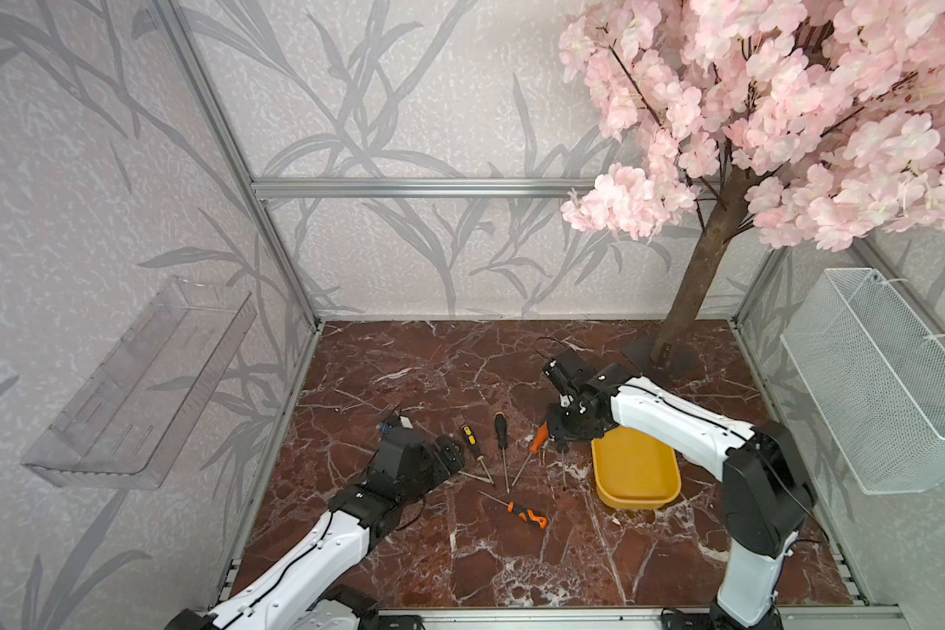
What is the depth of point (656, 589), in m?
0.803
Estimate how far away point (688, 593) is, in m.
0.803
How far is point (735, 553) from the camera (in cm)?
57.7
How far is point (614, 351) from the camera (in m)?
1.166
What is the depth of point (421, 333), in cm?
120.6
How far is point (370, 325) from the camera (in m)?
1.225
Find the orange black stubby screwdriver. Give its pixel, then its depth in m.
(541, 522), 0.858 m
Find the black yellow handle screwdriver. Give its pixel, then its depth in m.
(468, 431), 0.984 m
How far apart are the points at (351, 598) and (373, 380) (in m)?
0.521
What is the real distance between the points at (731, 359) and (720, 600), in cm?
65.7
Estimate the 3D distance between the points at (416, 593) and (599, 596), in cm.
32.4
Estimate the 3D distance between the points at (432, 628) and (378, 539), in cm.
29.5
